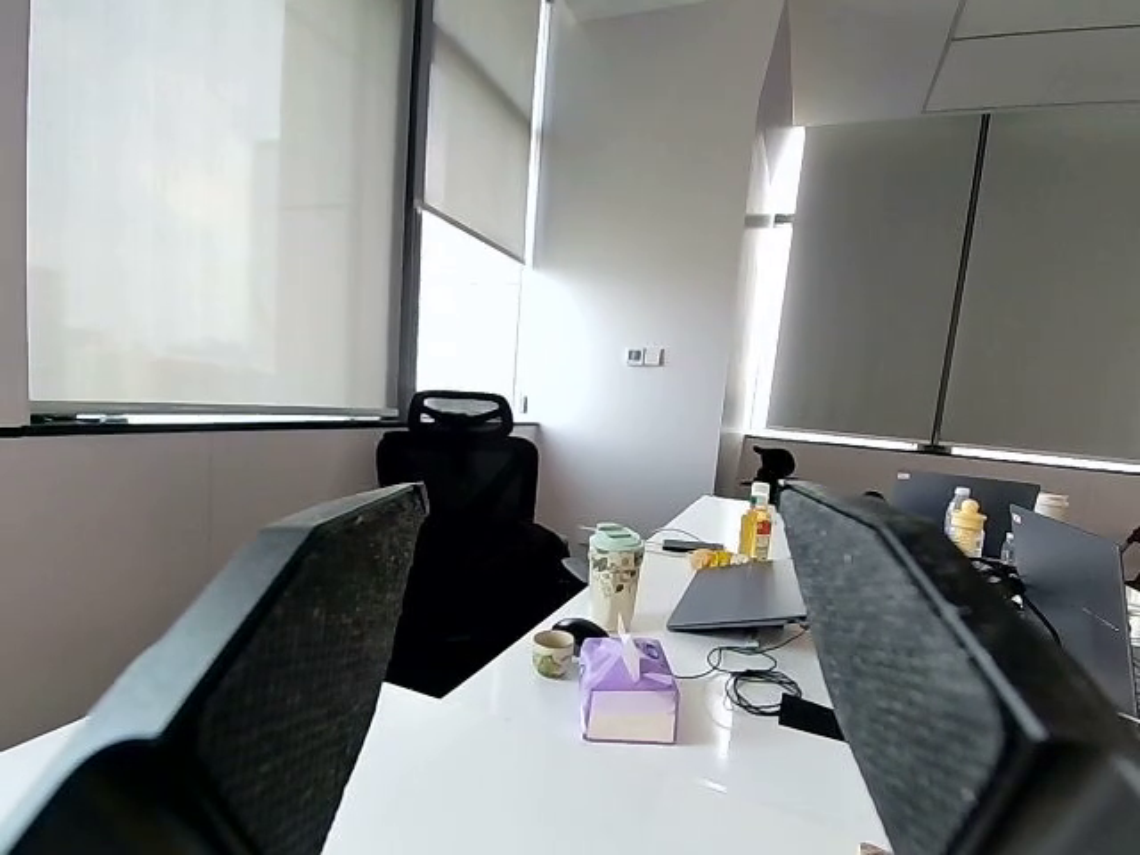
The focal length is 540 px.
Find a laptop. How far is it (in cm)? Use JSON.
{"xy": [754, 595], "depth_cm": 89.7}
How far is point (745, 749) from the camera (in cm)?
56.6
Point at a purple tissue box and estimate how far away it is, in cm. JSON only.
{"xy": [624, 711], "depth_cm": 55.3}
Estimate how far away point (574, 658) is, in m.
0.70
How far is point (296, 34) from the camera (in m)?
1.40
